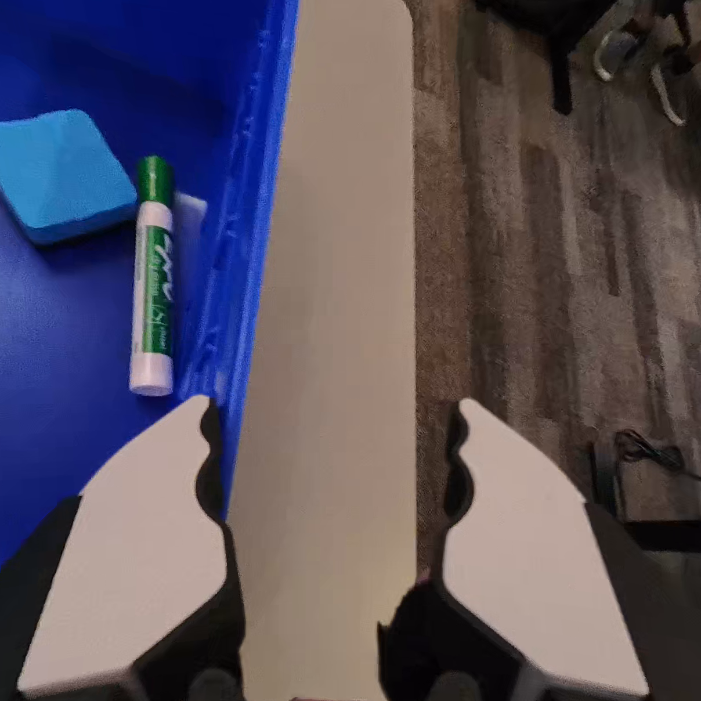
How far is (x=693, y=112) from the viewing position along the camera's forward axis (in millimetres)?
2486

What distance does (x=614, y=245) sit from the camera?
1.850 m

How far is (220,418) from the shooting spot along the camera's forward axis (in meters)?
0.136

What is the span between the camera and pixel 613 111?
2.142 m

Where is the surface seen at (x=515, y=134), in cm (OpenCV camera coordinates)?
(55.8, -69.9, 178.4)

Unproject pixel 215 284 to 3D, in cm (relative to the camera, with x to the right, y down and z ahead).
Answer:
(-5.6, -2.4, 19.6)

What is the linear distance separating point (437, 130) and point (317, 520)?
5.201 ft

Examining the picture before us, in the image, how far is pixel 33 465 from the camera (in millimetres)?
189

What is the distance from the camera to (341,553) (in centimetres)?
23.3

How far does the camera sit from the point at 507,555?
75 millimetres

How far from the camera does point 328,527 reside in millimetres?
235

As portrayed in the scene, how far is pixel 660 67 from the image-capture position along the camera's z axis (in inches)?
92.90

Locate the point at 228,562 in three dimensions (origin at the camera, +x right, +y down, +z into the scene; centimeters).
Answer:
(-2.0, 3.5, 7.1)
